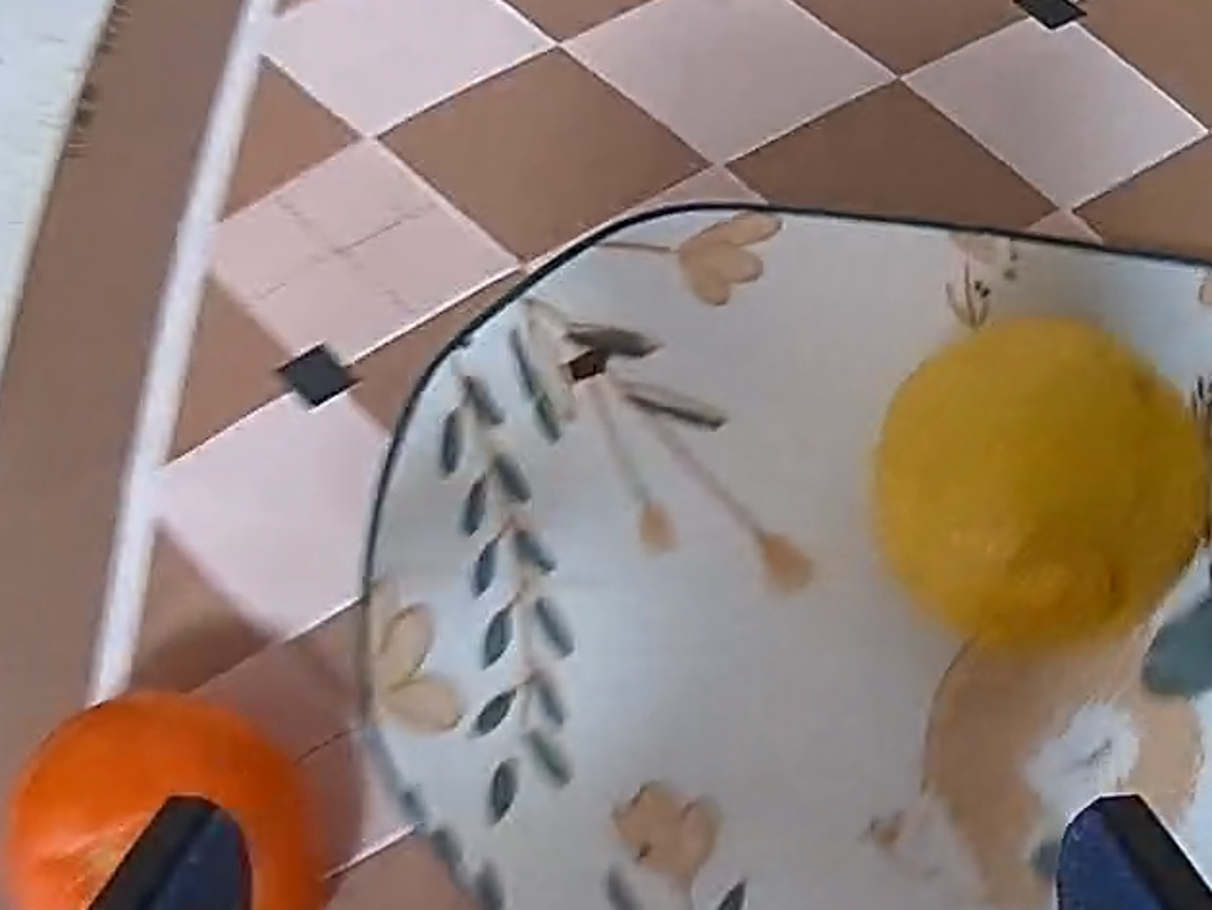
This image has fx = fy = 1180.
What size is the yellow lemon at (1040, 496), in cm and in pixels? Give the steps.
Actual size ≈ 5.8 cm
Edges: (1040, 317), (1040, 644)
Size in pixels = 644 − 317 = 327 px
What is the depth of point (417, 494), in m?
0.225
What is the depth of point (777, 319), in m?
0.244
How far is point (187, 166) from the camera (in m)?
0.270
